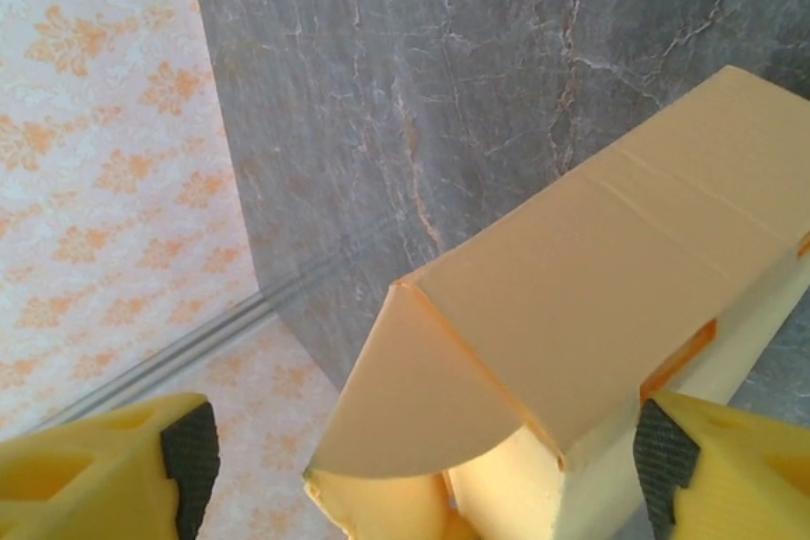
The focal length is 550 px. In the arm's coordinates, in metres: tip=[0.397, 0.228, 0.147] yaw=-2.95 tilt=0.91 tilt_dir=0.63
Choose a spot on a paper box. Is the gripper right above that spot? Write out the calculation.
Paper box: at (650, 272)
Spot straight below the gripper: (424, 416)
Offset right in the image ≈ 0.010 m
Offset up in the image ≈ 0.008 m
Image right, in the arm's axes = (cos(yaw), sin(yaw)) = (cos(-2.95), sin(-2.95)) = (-0.982, -0.190)
Image up, in the arm's axes = (-sin(yaw), cos(yaw)) = (0.190, -0.982)
Move = offset right × image right + offset up × image up = 0.010 × (-0.982, -0.190) + 0.008 × (0.190, -0.982) = (-0.008, -0.010) m
Target = tip + move = (0.397, 0.228) + (-0.008, -0.010) = (0.389, 0.218) m
Distance to move = √((-0.008)² + (-0.010)²) = 0.013 m
Lined up (within 0.02 m)? 0.013 < 0.02, so yes
